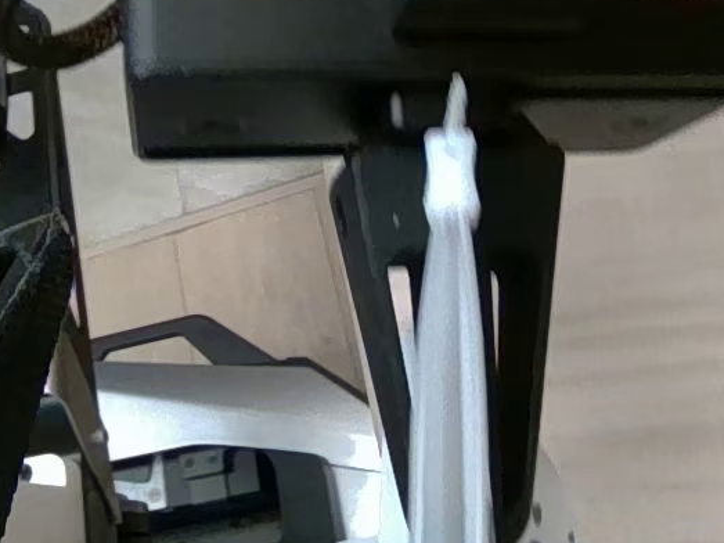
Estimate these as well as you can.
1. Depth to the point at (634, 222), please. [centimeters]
The camera is 28.4 cm from the point at (634, 222).
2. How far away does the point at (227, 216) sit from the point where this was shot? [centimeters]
The camera is 126.2 cm from the point at (227, 216).
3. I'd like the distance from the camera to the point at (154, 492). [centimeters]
It's about 89.2 cm away.
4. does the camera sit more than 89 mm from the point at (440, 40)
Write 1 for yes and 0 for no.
1
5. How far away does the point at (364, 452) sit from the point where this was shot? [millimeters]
The depth is 816 mm.
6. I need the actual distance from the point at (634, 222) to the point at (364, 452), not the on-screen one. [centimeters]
I'd say 56.8 cm.
